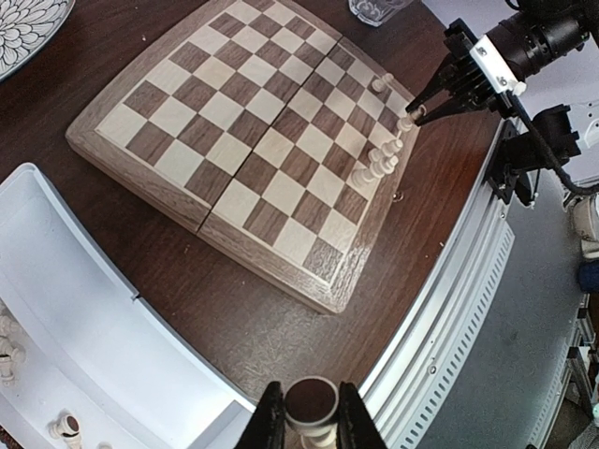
(1) Which is more close to camera, the white tray at pixel (84, 309) or the point at (522, 271)? Format: JSON
Solution: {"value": "white tray at pixel (84, 309)"}
(2) Which is more close to camera, the point at (197, 234) or the point at (250, 20)? Format: JSON
Solution: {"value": "point at (197, 234)"}
(3) Which is more close to camera, the point at (63, 62) or the point at (545, 24)? Format: JSON
Solution: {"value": "point at (545, 24)"}
